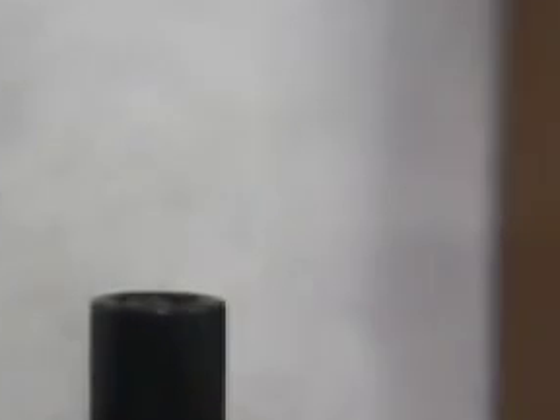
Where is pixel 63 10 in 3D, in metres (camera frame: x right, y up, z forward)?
(-0.038, 0.035, 0.167)

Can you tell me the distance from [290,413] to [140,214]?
0.050m

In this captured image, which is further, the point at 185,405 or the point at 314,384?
the point at 314,384

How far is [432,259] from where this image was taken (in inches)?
7.95

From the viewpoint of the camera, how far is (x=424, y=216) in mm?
201

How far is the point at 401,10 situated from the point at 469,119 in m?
0.027

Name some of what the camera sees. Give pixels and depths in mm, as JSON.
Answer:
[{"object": "black sleeve", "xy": [158, 366], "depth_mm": 107}]

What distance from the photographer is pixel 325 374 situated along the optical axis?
7.58 inches

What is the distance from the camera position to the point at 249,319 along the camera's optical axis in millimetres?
185

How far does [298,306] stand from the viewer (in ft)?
0.621

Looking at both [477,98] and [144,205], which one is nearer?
[144,205]

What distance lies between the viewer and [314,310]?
0.626 ft

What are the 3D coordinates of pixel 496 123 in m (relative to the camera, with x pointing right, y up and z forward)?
(0.045, 0.018, 0.207)

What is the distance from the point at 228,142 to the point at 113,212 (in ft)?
0.086

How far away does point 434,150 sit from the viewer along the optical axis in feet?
0.660

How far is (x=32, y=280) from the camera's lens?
166mm

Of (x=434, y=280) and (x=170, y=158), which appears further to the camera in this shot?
(x=434, y=280)
